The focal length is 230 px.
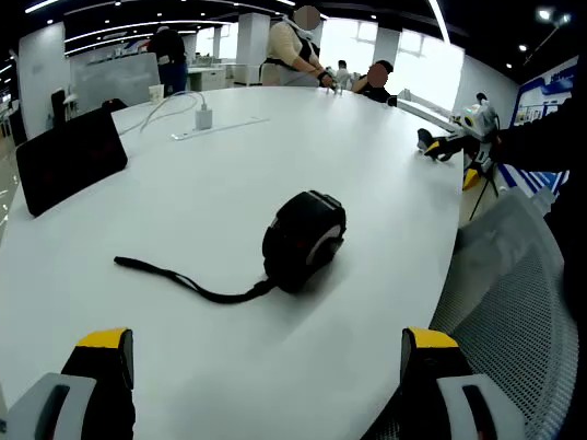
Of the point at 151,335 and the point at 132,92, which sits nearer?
the point at 151,335

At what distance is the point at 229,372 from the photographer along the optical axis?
154 millimetres

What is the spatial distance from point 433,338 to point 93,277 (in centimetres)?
31.5

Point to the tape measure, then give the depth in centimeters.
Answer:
(306, 236), 18.6 centimeters

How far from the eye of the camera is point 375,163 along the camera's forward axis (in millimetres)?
540

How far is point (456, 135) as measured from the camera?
41.6 cm

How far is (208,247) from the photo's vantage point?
260 mm

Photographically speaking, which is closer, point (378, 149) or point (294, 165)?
point (294, 165)

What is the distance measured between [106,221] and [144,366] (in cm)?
22.6

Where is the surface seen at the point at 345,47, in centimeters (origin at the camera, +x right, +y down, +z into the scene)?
(141.3, -432.1, 455.2)

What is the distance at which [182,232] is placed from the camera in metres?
0.271

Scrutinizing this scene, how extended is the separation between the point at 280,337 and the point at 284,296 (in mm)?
45

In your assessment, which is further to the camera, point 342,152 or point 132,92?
point 132,92

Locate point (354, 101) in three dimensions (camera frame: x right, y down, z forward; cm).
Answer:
(42.0, -78.9, 136.9)

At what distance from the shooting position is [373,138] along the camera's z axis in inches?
28.06

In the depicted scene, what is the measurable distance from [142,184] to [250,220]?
21.3cm

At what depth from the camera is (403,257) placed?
299 mm

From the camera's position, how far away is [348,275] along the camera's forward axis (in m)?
0.262
